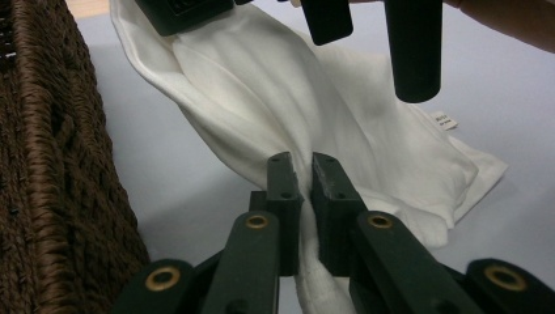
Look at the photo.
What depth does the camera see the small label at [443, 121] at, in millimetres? Its depth is about 285 millimetres.
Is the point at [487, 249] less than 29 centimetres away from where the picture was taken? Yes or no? Yes.
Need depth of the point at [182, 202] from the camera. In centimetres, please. 21.7 centimetres or so.
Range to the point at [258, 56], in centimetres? Around 12.4 centimetres.
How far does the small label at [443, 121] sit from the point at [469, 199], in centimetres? I'd say 8.9 centimetres.
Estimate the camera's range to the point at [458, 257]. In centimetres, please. It's about 20.9 centimetres away.
